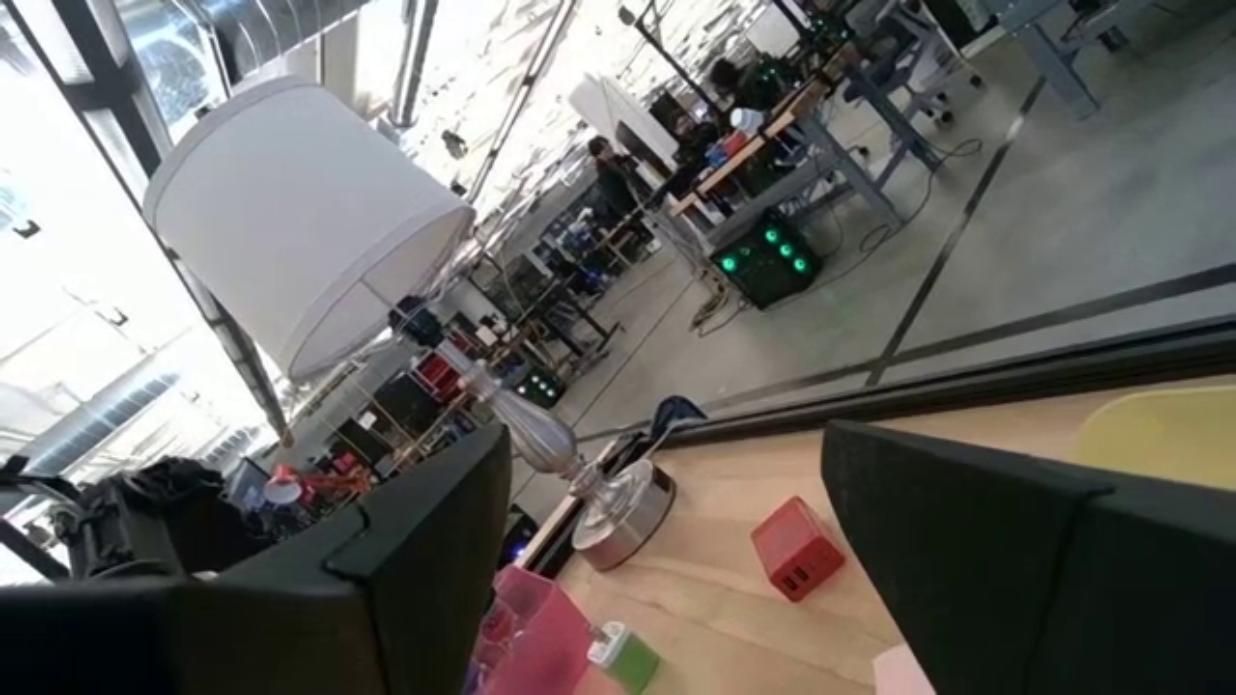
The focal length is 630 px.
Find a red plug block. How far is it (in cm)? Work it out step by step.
Pixel: (800, 558)
Endpoints: (769, 518), (821, 582)
Size in pixels = sqrt((821 - 769)^2 + (582 - 518)^2) = 82 px
Physical size ≈ 5.4 cm
Distance from the camera = focal length * physical size / size in pixels = 630 * 5.4 / 82 = 41.5 cm
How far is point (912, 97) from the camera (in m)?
3.407
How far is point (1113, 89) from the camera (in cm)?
253.5
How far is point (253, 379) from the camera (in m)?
4.416
